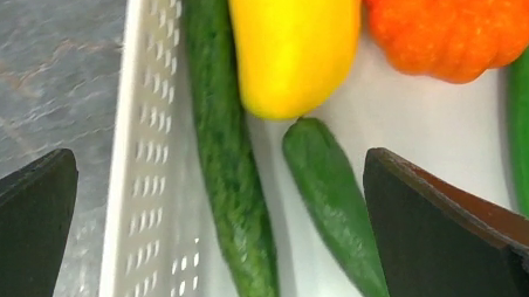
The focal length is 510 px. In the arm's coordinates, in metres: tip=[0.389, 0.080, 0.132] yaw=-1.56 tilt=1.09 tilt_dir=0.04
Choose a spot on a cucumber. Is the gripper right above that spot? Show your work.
Cucumber: pixel (232, 180)
Where the gripper would land: (233, 174)
Gap right in the image ≈ -0.001 m
Gap up in the image ≈ -0.003 m
Image right, in the arm's axes = (cos(yaw), sin(yaw)) = (cos(-1.56), sin(-1.56)) = (0.011, -1.000)
Image up, in the arm's axes = (-sin(yaw), cos(yaw)) = (1.000, 0.011)
Move = gap right × image right + gap up × image up = -0.001 × (0.011, -1.000) + (-0.003) × (1.000, 0.011) = (-0.003, 0.001) m
Target = tip + move = (0.389, 0.080) + (-0.003, 0.001) = (0.386, 0.081) m
Length of the move = √((-0.003)² + 0.001²) = 0.003 m
Lined up (within 0.02 m)? 0.003 < 0.02, so yes
